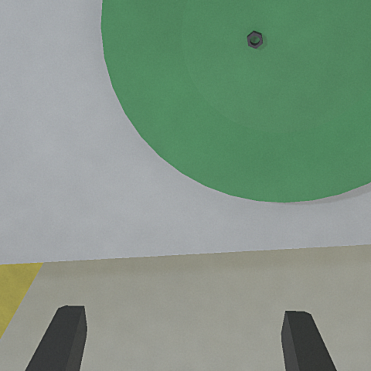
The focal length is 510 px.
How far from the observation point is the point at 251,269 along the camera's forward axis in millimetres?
906

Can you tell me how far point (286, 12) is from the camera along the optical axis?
325mm

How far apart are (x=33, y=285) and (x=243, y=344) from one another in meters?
0.441

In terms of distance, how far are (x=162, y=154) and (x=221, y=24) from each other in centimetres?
10.2

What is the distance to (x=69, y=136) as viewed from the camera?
15.91 inches

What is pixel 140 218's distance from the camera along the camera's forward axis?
43.9 centimetres

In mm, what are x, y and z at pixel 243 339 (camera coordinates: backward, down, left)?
(-777, 237, -89)

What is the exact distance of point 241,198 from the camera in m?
0.413

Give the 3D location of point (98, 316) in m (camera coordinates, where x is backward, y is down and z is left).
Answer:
(-0.880, 0.226, 0.151)

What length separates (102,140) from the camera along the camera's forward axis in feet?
1.319

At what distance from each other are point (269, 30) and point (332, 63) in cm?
4.8

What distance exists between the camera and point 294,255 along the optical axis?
3.013 ft

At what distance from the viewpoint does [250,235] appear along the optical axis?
432 millimetres
